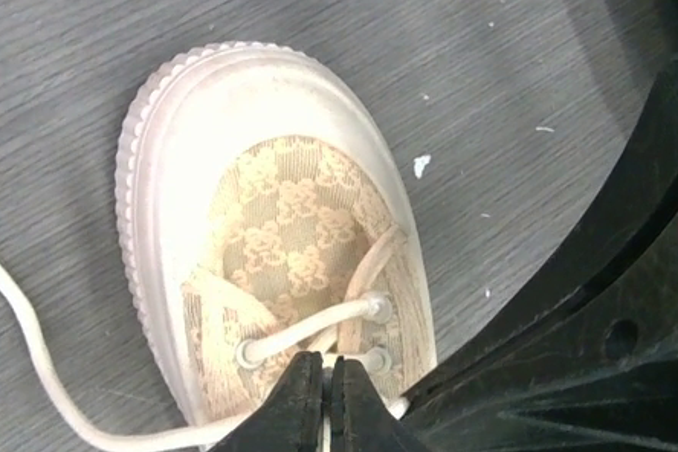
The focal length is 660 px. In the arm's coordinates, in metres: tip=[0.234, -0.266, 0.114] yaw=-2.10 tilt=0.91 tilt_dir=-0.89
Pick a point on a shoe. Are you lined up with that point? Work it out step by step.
Shoe: at (274, 261)
Going straight down, the gripper lands at: (259, 343)
Gap right in the image ≈ 0.010 m
Gap up in the image ≈ 0.024 m
Image right, in the arm's axes = (cos(yaw), sin(yaw)) = (cos(-2.10), sin(-2.10)) = (-0.505, -0.863)
Image up, in the arm's axes = (-sin(yaw), cos(yaw)) = (0.863, -0.505)
Move = gap right × image right + gap up × image up = 0.010 × (-0.505, -0.863) + 0.024 × (0.863, -0.505) = (0.016, -0.021) m
New position = tip + move = (0.234, -0.266) + (0.016, -0.021) = (0.250, -0.287) m
Length of the move = √(0.016² + (-0.021)²) = 0.026 m
Lined up (within 0.02 m)? 0.026 ≥ 0.02, so no
